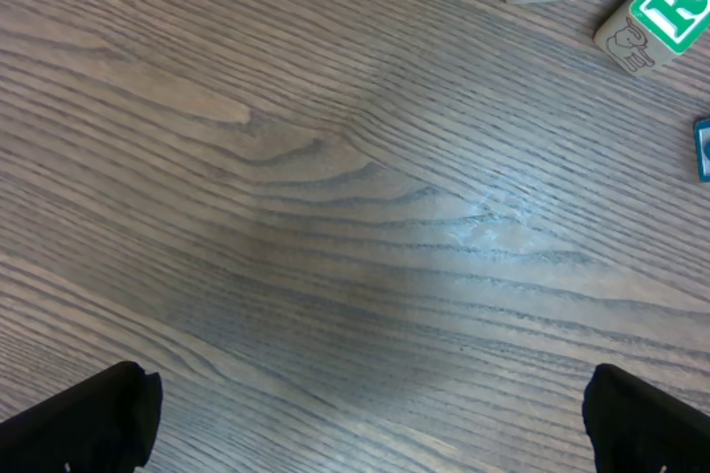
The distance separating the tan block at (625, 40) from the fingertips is 19.9 cm.
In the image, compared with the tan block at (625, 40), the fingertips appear lower.
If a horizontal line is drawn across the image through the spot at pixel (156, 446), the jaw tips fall above it.
